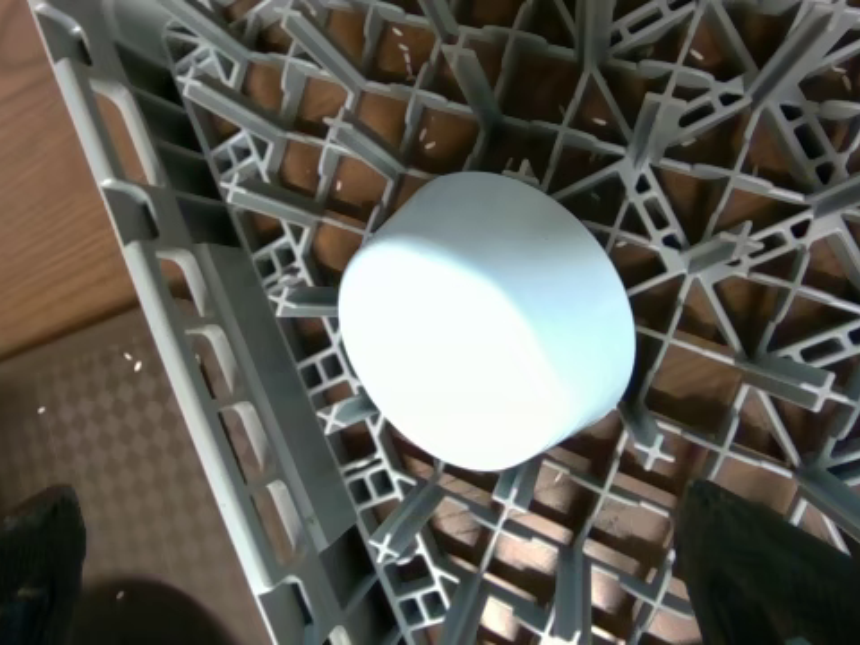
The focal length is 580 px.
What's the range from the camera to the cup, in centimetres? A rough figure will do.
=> 19
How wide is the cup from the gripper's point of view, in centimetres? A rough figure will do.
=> 10
